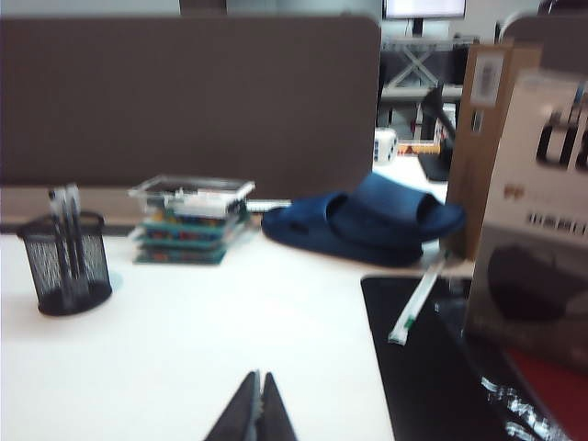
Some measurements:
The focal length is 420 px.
Moving straight along its axis, the tool tip reaches the level of the cardboard box at [527, 303] after twenty-four centimetres.
Seen from the wrist camera, the cardboard box at [527, 303] is offset from the fingertips by twenty-two centimetres to the right.
